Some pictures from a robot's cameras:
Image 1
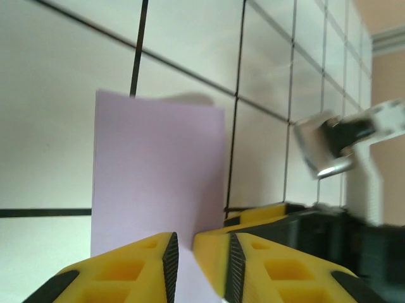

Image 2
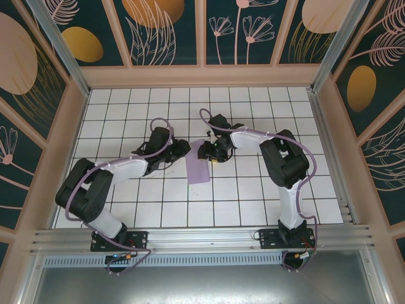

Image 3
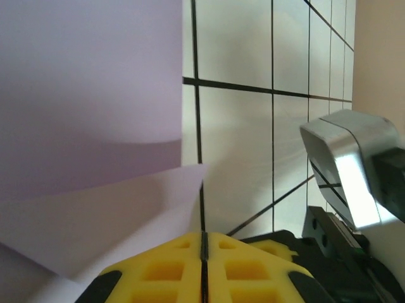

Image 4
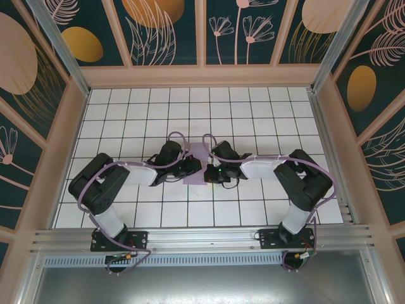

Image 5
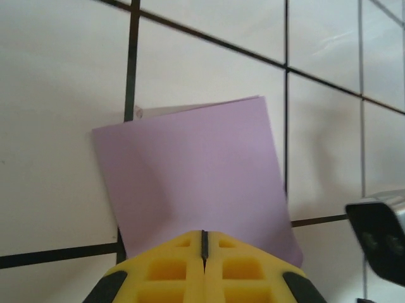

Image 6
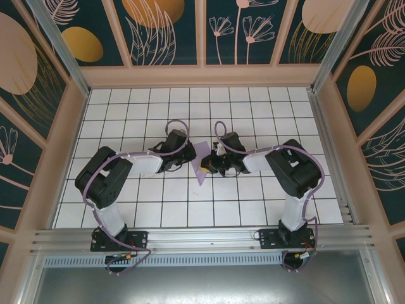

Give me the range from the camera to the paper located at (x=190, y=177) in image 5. 11.8 cm
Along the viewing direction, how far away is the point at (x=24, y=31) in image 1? 11.4 cm
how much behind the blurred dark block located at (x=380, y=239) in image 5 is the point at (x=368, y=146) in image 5 9.3 cm
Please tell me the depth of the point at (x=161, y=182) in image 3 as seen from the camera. 12.2 cm
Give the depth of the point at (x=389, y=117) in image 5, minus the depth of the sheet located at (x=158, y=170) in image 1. 8.0 cm
